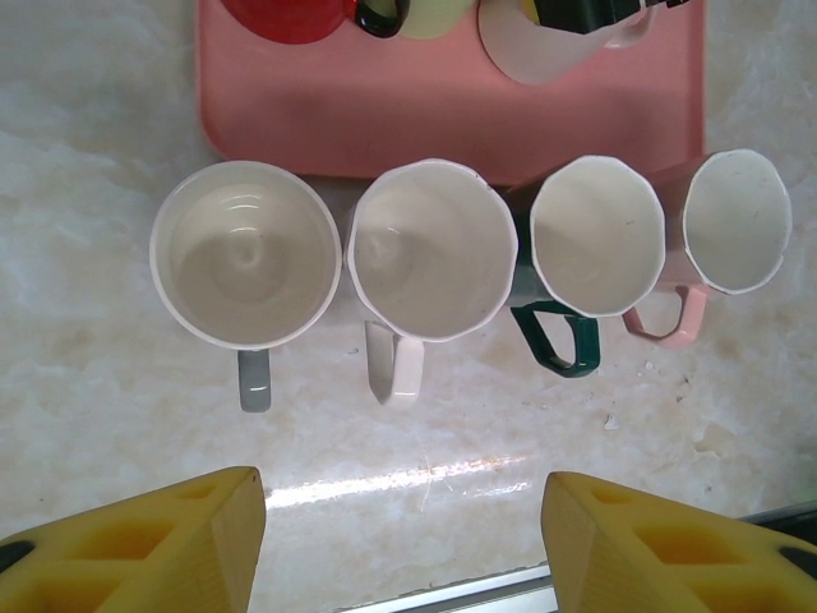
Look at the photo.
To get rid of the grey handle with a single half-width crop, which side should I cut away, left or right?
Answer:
left
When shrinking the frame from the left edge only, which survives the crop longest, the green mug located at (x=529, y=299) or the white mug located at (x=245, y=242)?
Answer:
the green mug
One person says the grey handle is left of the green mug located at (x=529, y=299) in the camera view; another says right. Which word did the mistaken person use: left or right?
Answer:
right
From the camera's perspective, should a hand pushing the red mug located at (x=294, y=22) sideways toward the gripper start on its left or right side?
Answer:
left
